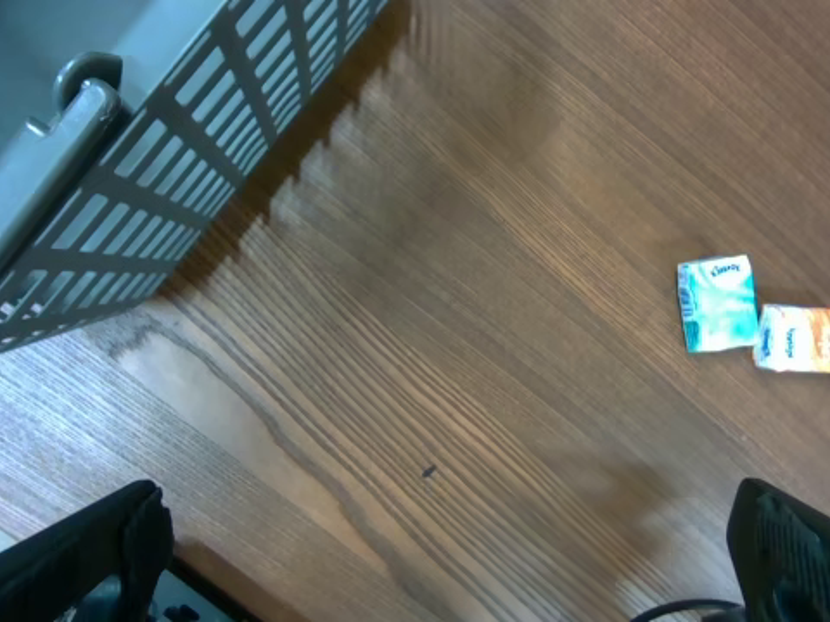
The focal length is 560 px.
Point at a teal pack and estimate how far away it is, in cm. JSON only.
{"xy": [716, 291], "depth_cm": 43.8}
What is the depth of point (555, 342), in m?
0.452
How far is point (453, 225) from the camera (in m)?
0.441
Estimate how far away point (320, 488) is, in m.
0.431
